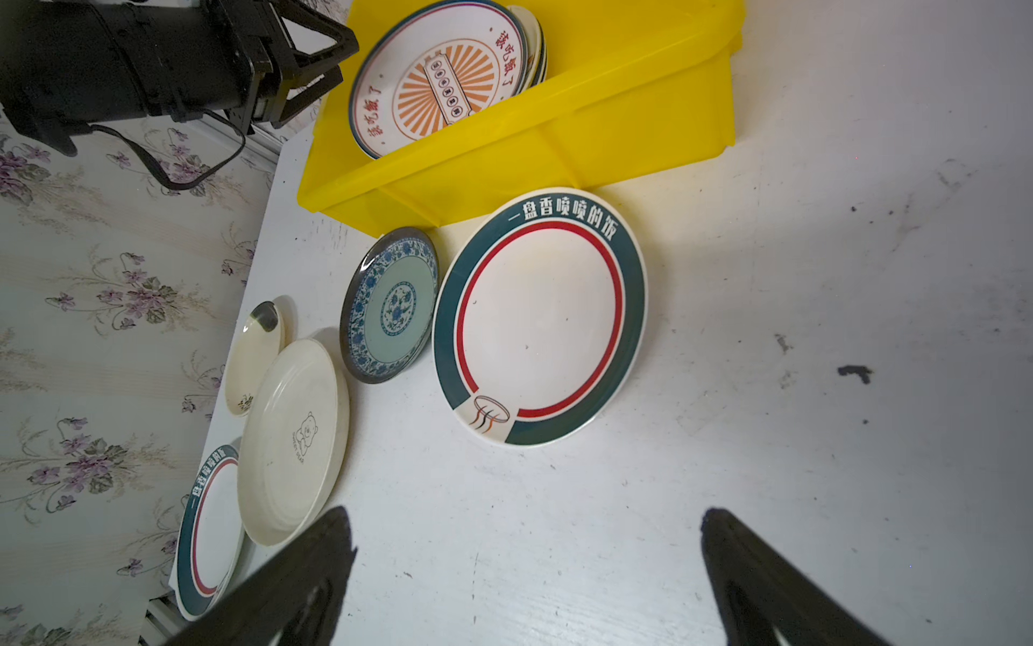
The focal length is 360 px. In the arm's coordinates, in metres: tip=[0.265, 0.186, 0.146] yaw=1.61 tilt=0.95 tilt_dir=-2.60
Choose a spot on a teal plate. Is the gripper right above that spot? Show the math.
Teal plate: at (393, 290)
Spot straight below the gripper: (656, 486)
Error right in the image ≈ -0.250 m
Error up in the image ≈ 0.170 m
Image right, in the arm's axes = (cos(yaw), sin(yaw)) = (cos(1.61), sin(1.61)) = (-0.039, 0.999)
Image up, in the arm's axes = (-sin(yaw), cos(yaw)) = (-0.999, -0.039)
Move = error right · image right + error up · image up = -0.250 · (-0.039, 0.999) + 0.170 · (-0.999, -0.039) = (-0.160, -0.256) m
New position = tip + move = (0.265, 0.186) + (-0.160, -0.256) = (0.105, -0.070) m
Length of the move = √((-0.160)² + (-0.256)²) = 0.302 m
Lined up (within 0.02 m)? 0.302 ≥ 0.02, so no
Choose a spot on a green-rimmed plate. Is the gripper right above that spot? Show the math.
Green-rimmed plate: at (539, 319)
Spot straight below the gripper: (656, 486)
Error right in the image ≈ -0.071 m
Error up in the image ≈ 0.106 m
Image right, in the arm's axes = (cos(yaw), sin(yaw)) = (cos(1.61), sin(1.61)) = (-0.039, 0.999)
Image up, in the arm's axes = (-sin(yaw), cos(yaw)) = (-0.999, -0.039)
Move = error right · image right + error up · image up = -0.071 · (-0.039, 0.999) + 0.106 · (-0.999, -0.039) = (-0.103, -0.075) m
New position = tip + move = (0.265, 0.186) + (-0.103, -0.075) = (0.162, 0.111) m
Length of the move = √((-0.103)² + (-0.075)²) = 0.127 m
Lined up (within 0.02 m)? 0.127 ≥ 0.02, so no
